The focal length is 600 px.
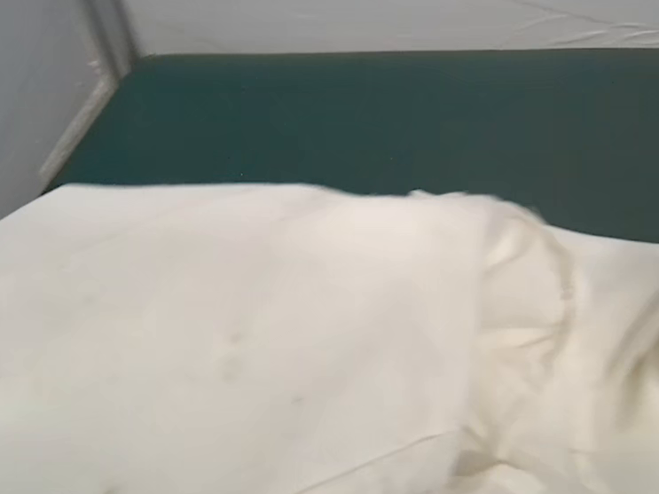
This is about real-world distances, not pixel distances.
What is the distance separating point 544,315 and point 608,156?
19.9 centimetres

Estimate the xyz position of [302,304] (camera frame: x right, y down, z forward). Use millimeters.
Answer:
(-8, 17, 174)

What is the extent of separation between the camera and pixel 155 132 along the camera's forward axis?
1.544 feet

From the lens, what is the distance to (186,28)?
517 millimetres

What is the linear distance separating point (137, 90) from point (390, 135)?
231mm

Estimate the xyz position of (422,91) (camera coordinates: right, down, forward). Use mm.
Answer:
(68, -103, 460)

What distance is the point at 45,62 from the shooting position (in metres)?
0.464

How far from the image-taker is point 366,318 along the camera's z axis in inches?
6.83

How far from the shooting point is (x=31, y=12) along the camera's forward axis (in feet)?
1.478

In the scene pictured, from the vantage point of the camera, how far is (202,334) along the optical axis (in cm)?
16.7

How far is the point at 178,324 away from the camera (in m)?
0.170

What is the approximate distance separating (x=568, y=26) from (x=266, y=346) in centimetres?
37.6

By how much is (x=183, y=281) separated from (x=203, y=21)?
380mm

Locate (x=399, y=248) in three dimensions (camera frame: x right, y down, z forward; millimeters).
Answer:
(21, 2, 187)

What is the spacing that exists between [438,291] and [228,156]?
28.3 centimetres

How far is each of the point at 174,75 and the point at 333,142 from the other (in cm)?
18.2

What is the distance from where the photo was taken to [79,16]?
0.494 metres

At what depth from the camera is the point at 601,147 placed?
38.8 cm
